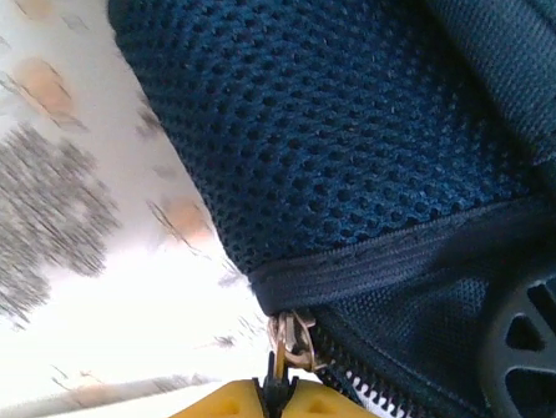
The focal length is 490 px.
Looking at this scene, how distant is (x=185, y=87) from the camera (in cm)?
9.0

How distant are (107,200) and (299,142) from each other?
8.5 centimetres

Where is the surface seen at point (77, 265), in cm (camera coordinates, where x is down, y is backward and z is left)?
(1.7, -14.5, 6.1)

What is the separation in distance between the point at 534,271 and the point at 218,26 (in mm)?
69

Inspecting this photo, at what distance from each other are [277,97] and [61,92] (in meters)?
0.091

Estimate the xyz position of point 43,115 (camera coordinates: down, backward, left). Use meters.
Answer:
(-0.028, -0.146, 0.072)

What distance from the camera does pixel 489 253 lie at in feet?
0.277

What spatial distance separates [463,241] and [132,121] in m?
0.107

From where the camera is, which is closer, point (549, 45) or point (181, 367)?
point (549, 45)

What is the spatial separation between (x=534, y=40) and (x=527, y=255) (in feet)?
0.117

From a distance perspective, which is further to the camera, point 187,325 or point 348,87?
point 187,325

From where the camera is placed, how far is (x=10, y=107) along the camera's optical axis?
14.4 cm

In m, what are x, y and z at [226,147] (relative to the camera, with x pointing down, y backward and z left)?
(-0.011, -0.088, 0.009)

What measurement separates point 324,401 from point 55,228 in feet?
0.337

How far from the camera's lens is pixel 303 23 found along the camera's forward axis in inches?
3.51

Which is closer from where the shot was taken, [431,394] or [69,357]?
[431,394]

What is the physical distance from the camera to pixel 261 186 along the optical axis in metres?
0.085

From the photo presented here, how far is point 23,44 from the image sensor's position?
146 millimetres

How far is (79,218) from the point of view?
0.146m

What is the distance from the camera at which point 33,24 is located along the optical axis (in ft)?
0.480

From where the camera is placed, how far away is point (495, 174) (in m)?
0.085
